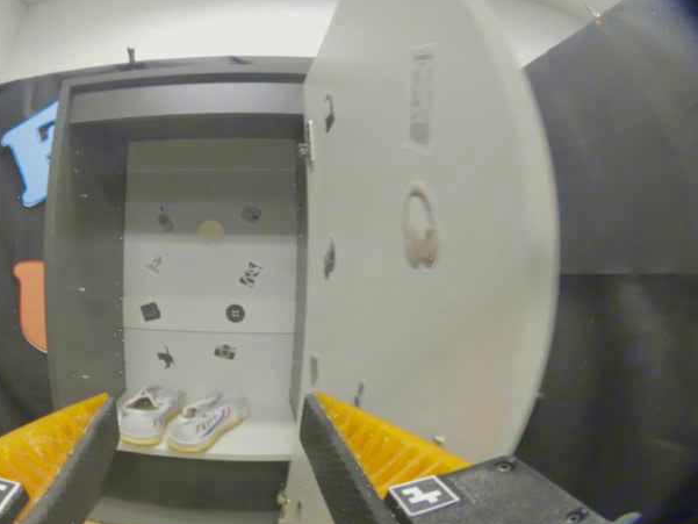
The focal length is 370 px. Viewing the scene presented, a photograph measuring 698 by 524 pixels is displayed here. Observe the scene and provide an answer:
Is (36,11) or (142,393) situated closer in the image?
(142,393)

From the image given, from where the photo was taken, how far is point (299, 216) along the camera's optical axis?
2.443 ft

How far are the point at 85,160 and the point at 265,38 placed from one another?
0.964 m

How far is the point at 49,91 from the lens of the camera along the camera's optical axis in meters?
0.754

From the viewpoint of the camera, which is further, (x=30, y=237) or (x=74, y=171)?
(x=30, y=237)

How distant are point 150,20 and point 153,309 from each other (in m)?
1.296

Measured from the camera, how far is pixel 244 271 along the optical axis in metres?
0.713

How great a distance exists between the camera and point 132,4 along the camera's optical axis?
0.998 metres

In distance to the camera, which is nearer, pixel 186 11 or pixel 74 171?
pixel 74 171

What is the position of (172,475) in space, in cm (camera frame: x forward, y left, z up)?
(61.0, 32.0, -53.5)

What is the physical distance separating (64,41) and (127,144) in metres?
1.029

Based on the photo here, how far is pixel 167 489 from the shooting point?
0.555 m

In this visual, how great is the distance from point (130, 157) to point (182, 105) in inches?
12.33

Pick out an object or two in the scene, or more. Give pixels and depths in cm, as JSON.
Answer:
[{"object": "shoe cabinet", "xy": [86, 249], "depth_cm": 47.4}, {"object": "shelf", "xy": [253, 439], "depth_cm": 54.3}]

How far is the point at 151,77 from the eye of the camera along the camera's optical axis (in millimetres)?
416

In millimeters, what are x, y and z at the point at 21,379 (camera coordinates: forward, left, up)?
(705, 881, -413)

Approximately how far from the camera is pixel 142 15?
1005mm

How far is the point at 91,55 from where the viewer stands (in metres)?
0.952
